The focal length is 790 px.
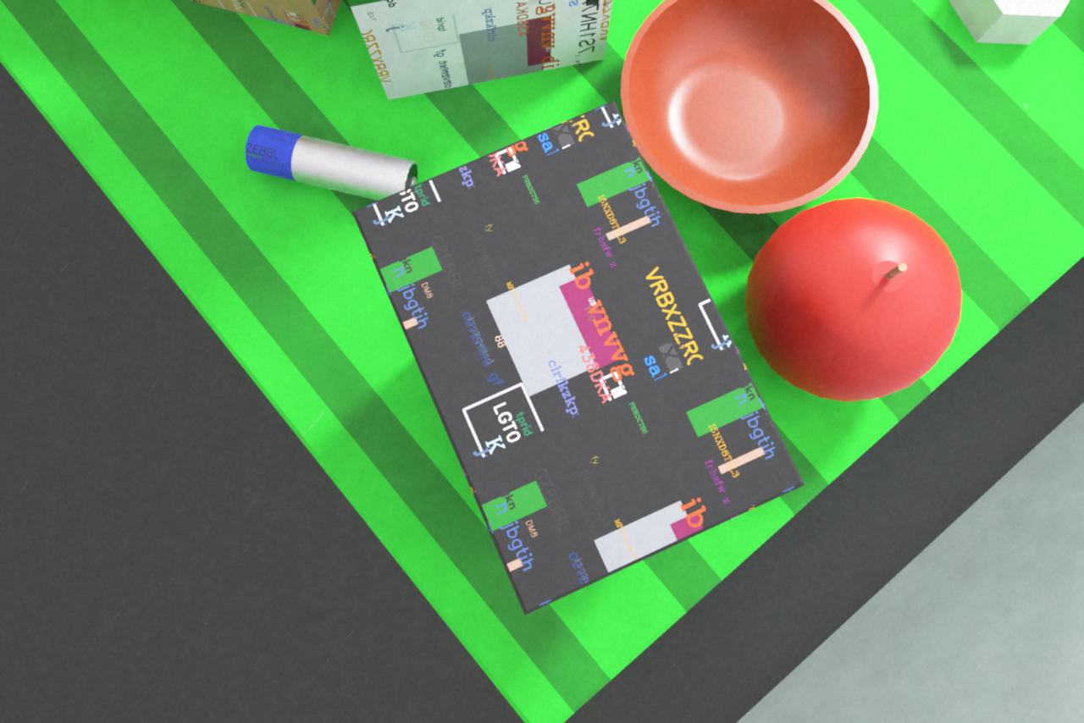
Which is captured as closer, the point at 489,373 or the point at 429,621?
the point at 489,373

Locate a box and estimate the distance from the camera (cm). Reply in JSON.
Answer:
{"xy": [574, 355], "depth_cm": 16.5}

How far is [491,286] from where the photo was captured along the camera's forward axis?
0.168m

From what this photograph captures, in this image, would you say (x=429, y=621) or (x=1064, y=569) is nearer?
(x=1064, y=569)

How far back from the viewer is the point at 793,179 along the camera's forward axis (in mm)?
311

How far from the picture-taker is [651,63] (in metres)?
0.315

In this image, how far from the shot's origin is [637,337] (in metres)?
0.166

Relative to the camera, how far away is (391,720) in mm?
874

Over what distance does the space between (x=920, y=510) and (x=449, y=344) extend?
887mm

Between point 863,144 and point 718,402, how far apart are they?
0.182 meters

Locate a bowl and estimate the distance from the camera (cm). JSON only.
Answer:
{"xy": [749, 100], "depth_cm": 32.4}

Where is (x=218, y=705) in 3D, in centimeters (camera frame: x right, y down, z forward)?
(-36.1, 38.4, 87.7)

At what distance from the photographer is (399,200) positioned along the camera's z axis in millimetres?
171

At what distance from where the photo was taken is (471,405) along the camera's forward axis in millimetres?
164

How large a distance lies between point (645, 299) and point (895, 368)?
0.421 ft

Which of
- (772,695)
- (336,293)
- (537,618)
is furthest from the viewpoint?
(772,695)

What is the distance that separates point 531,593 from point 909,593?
803 millimetres

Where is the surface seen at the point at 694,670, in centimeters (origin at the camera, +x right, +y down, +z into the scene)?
(17.0, 34.6, 88.0)

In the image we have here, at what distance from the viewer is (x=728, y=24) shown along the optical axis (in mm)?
321
